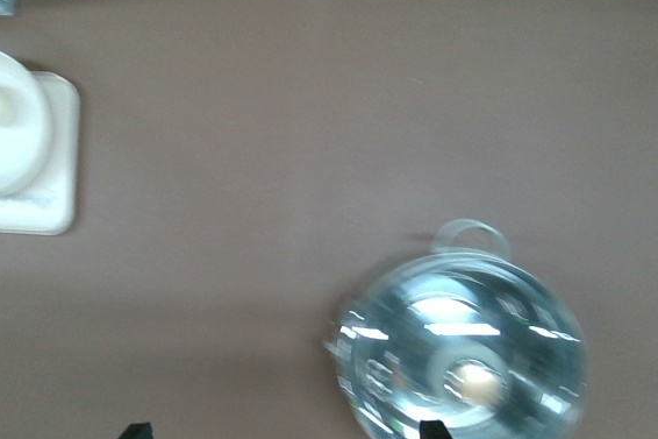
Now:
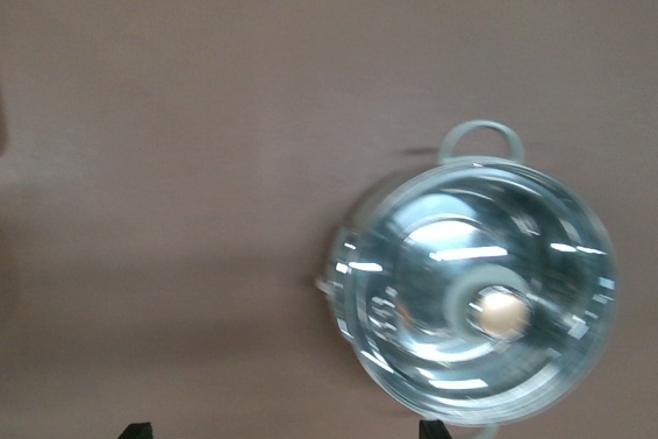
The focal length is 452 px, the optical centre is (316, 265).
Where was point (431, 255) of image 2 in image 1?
[426, 327]
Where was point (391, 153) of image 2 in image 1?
[398, 235]
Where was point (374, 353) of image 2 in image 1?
[370, 409]
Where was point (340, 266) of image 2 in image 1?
[344, 328]
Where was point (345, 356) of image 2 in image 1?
[345, 413]
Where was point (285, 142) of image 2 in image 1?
[308, 219]
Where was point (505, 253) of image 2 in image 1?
[493, 331]
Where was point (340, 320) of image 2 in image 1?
[340, 377]
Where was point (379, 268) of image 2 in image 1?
[379, 333]
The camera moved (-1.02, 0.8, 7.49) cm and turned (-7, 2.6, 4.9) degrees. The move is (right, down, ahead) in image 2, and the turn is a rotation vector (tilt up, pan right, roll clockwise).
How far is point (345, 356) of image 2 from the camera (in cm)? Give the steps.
In image 1: (345, 413)
Lens distortion: small
Without the rotation = (345, 413) rotated by (7, -2.6, -4.9) degrees = (334, 352)
Parallax in x = 334 - 345 = -11 px
Pixels from centre = 334 - 316 = 18 px
Depth = (focal length * move right - pixels from centre * move ahead) / parallax = (452 * (-1.02) - 18 * 7.49) / (-11) = (-461.04 - 134.82) / (-11) = -595.86 / (-11) = 54.2 cm
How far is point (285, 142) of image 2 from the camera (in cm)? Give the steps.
In image 1: (308, 219)
Lens distortion: small
Without the rotation = (308, 219) rotated by (7, -2.6, -4.9) degrees = (281, 164)
Parallax in y = 164 - 142 = 22 px
Pixels from centre = 164 - 265 = -101 px
Depth = (focal length * move down - pixels from centre * move ahead) / parallax = (452 * 0.8 - (-101) * 7.49) / 22 = (361.6 - (-756.49)) / 22 = 1118.09 / 22 = 50.8 cm
